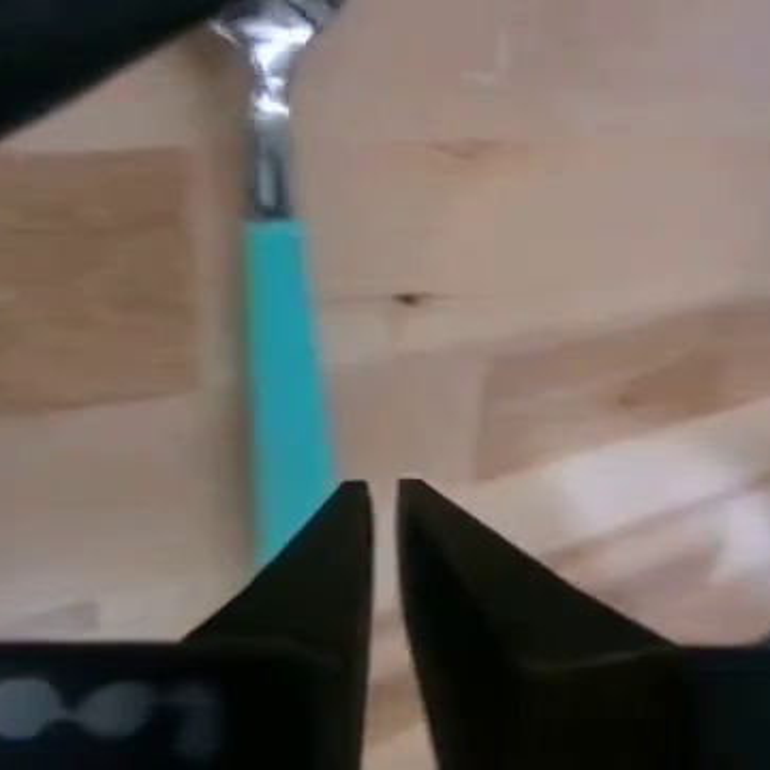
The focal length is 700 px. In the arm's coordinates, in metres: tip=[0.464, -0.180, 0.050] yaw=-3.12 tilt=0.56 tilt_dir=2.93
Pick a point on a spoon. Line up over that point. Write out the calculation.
Spoon: pixel (276, 366)
Where the gripper would land: (262, 399)
Offset right in the image: about 0.004 m
Offset up in the image: about 0.007 m
Image right, in the arm's axes = (cos(yaw), sin(yaw)) = (cos(-3.12), sin(-3.12)) = (-1.000, -0.022)
Image up, in the arm's axes = (-sin(yaw), cos(yaw)) = (0.022, -1.000)
Move = offset right * image right + offset up * image up = 0.004 * (-1.000, -0.022) + 0.007 * (0.022, -1.000) = (-0.004, -0.007) m
Goal = tip + move = (0.464, -0.180) + (-0.004, -0.007) = (0.460, -0.187) m
Distance to move = sqrt((-0.004)^2 + (-0.007)^2) = 0.008 m
Lined up before the move (within 0.02 m)? 0.008 < 0.02, so yes
